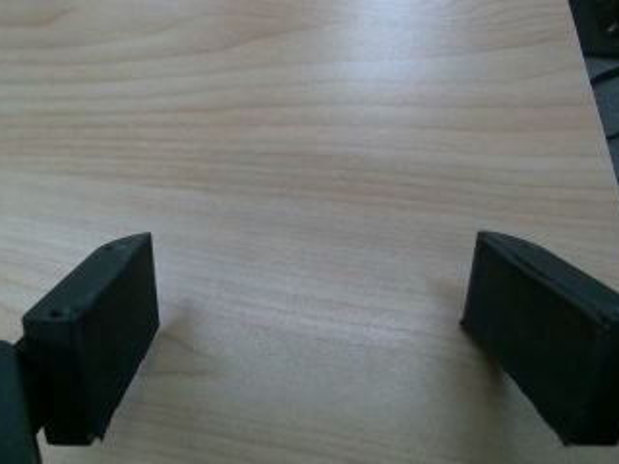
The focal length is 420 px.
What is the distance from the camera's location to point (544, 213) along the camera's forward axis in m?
0.125

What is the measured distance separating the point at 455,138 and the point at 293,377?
0.298 ft

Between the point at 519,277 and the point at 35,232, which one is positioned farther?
the point at 35,232

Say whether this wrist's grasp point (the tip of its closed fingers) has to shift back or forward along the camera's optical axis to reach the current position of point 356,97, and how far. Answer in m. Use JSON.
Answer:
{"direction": "forward", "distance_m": 0.034}

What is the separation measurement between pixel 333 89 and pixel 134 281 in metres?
0.101

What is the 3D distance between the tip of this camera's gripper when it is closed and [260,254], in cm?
1.5

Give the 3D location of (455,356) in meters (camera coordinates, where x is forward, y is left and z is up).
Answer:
(0.104, -0.035, -0.030)

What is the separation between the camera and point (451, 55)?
0.520 feet

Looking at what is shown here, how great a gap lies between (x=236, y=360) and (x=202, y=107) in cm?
8.8

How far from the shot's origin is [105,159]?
0.132 m

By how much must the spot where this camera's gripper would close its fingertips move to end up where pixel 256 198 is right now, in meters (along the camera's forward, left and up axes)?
(0.013, 0.016, 0.019)

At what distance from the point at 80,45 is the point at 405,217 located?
0.469 ft

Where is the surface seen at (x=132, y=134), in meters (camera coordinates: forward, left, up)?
(0.137, 0.060, 0.033)

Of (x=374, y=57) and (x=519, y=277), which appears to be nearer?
(x=519, y=277)

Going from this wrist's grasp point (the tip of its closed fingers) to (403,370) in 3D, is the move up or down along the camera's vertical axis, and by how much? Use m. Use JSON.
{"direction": "down", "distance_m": 0.025}

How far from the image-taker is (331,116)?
5.60 inches

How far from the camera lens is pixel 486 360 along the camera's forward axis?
0.104 meters

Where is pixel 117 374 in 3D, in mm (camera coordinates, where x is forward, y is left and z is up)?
(71, 34, -25)

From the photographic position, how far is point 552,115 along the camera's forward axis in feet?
0.472

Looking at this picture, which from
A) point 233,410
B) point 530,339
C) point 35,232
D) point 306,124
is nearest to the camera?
point 530,339

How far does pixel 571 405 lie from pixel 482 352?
0.038m

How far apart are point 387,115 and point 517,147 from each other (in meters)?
0.042

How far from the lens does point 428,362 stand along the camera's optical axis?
0.104 metres

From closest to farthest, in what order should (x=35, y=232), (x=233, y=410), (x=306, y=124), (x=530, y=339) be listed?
(x=530, y=339) → (x=233, y=410) → (x=35, y=232) → (x=306, y=124)

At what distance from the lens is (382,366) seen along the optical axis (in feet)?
0.337

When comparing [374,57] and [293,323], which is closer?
[293,323]

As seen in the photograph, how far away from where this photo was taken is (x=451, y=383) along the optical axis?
10.1 cm
